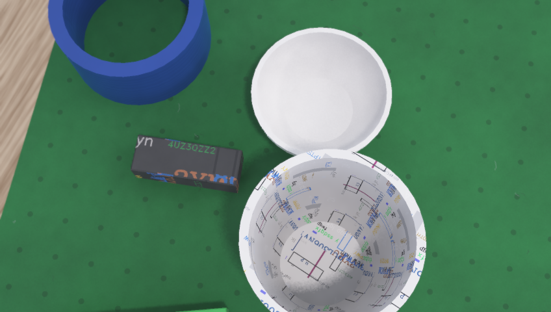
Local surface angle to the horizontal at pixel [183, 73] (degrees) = 90
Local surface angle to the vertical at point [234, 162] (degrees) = 90
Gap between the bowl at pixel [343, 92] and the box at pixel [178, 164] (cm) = 1.8
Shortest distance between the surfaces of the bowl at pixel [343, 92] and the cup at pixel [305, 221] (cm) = 1.7
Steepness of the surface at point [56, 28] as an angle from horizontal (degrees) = 0
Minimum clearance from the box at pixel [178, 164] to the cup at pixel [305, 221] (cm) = 3.2
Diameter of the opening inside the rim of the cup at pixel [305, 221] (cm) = 8.0
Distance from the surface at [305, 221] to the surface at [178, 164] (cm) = 8.4
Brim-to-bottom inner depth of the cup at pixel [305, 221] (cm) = 9.1
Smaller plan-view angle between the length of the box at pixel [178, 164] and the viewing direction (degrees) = 79
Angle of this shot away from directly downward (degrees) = 16
